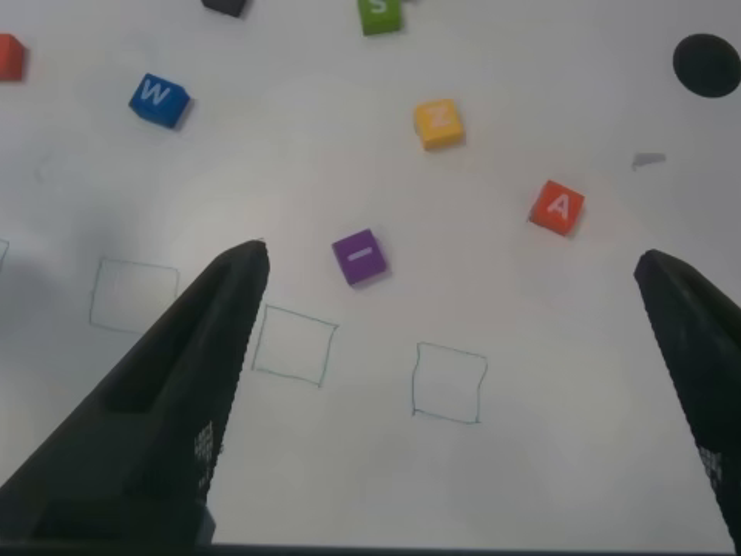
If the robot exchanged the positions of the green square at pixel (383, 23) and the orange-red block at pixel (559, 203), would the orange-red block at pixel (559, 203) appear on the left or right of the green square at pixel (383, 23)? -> Left
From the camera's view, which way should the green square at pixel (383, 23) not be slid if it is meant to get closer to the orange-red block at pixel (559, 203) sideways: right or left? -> Left
